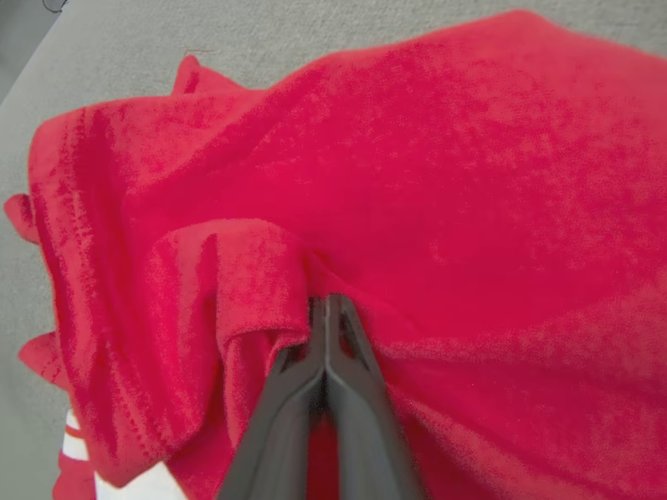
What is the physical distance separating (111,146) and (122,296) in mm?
54

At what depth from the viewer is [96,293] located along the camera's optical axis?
119mm

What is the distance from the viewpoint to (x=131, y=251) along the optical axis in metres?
0.132

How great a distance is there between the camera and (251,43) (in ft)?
0.674

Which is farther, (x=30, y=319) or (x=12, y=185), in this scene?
(x=12, y=185)

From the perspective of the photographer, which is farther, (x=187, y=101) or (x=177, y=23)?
(x=177, y=23)

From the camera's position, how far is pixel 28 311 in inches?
8.94

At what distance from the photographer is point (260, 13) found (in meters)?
0.213

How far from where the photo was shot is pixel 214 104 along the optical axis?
13.2 centimetres

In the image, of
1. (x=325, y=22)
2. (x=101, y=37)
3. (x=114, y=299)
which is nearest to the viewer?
(x=114, y=299)

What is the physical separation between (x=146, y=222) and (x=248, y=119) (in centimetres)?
4.9

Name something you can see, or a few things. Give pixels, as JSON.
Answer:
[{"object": "garment", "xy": [493, 187]}]

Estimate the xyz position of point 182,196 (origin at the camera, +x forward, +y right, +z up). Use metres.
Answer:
(0.131, -0.049, 0.017)

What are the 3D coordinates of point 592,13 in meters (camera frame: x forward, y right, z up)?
(0.128, 0.081, 0.074)

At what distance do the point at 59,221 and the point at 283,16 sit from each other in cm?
14.6

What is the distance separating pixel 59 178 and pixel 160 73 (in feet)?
0.459

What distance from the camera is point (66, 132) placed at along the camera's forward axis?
134 millimetres

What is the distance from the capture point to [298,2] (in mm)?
201
